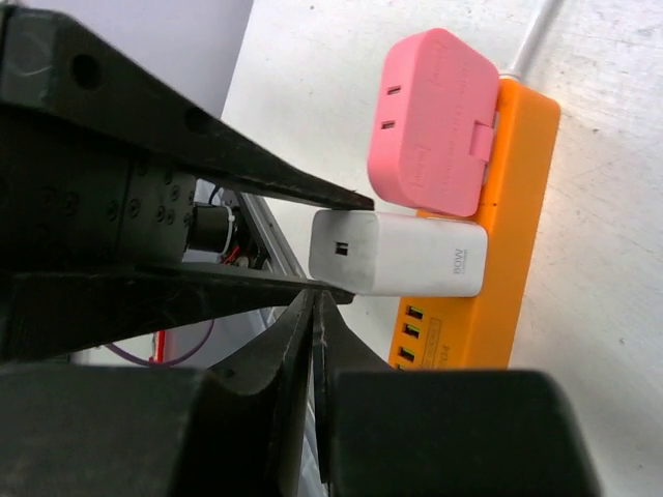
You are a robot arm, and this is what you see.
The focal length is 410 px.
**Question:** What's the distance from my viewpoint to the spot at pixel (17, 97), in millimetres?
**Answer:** About 85mm from the camera.

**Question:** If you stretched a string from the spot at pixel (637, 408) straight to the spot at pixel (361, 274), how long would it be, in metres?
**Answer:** Estimated: 0.111m.

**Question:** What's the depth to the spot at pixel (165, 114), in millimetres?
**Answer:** It's 112mm away.

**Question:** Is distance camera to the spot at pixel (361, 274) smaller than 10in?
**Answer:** Yes.

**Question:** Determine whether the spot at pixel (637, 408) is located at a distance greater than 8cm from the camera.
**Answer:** Yes.

